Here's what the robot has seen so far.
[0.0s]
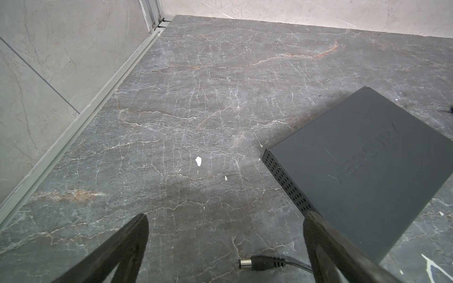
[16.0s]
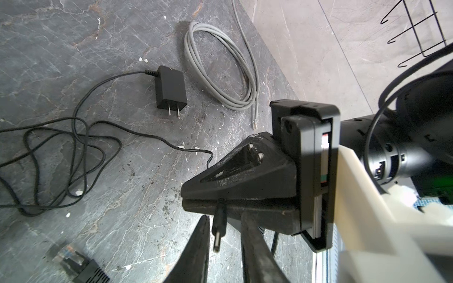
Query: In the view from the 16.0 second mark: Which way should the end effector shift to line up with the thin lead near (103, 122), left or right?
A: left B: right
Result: A: left
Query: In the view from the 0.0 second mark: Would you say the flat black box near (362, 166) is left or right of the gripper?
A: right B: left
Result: A: right
